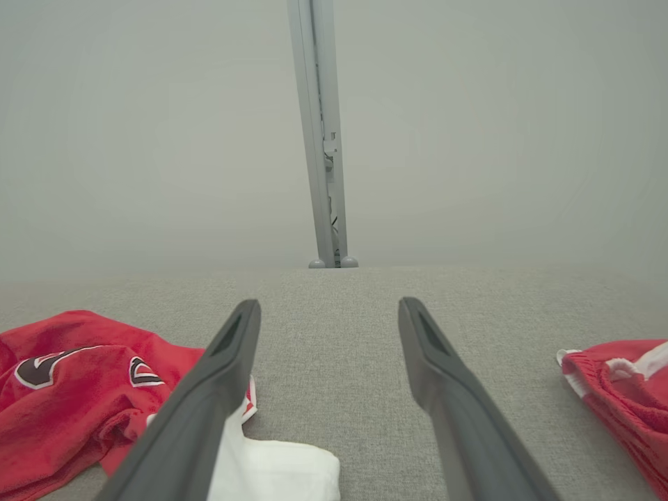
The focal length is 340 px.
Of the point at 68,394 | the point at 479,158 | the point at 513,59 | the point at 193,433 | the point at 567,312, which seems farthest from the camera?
the point at 479,158

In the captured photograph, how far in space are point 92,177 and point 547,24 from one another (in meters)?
0.903

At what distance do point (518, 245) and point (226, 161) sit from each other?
0.629 meters

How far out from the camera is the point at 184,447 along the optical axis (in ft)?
0.188

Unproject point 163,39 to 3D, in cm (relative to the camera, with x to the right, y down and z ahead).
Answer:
(-30.4, -37.4, 62.0)

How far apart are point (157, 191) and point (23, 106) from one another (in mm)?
309

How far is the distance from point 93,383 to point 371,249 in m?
0.610

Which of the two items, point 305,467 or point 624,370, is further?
point 624,370

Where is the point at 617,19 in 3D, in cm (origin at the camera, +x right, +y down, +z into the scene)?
(44.3, -36.2, 55.3)

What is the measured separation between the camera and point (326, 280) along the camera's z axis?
17.17 inches

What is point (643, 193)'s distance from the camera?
2.163 feet

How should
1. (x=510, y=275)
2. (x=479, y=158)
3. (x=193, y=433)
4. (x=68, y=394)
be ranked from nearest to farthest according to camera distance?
(x=193, y=433)
(x=68, y=394)
(x=510, y=275)
(x=479, y=158)

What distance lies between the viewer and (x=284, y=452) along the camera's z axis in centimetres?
19.2

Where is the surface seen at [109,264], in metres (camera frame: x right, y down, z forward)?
(-0.562, 0.035, 0.834)

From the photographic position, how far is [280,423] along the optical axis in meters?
0.236

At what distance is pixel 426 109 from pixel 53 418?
2.170 ft

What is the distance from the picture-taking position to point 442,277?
0.427m

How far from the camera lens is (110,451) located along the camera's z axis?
205 mm

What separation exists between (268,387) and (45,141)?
2.609 ft

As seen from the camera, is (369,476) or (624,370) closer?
(369,476)

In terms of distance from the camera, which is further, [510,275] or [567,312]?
[510,275]

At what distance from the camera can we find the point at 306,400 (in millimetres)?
253

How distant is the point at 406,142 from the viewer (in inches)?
26.23
